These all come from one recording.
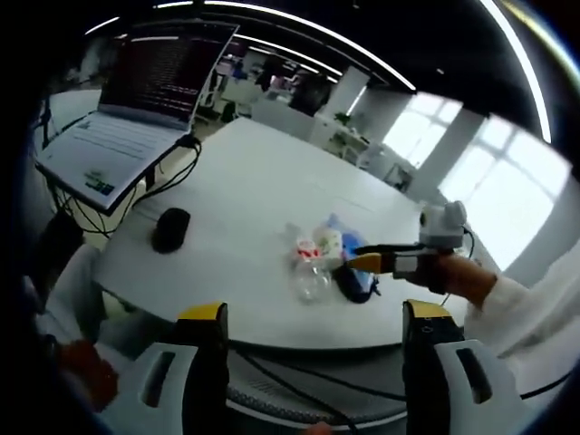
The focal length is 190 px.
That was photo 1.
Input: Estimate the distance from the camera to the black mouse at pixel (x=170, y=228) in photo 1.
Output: About 28.5 cm.
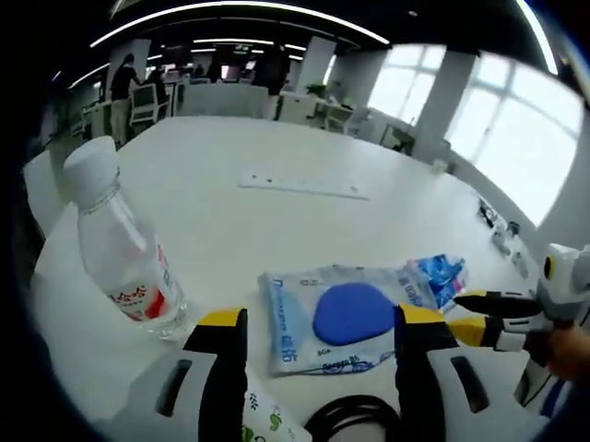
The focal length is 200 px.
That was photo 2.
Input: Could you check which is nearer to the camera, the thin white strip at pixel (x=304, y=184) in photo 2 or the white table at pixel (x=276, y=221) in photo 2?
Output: The white table.
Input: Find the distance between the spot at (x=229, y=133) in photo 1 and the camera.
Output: About 75.9 cm.
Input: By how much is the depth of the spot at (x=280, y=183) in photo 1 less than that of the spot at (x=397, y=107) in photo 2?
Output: 228.5 cm.
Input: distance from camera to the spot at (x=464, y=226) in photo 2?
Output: About 54.1 cm.
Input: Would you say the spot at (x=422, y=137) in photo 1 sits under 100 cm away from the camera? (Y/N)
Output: N.
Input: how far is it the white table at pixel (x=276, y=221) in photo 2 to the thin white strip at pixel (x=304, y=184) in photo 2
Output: About 14.1 cm.
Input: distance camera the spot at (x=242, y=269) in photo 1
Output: About 33.3 cm.
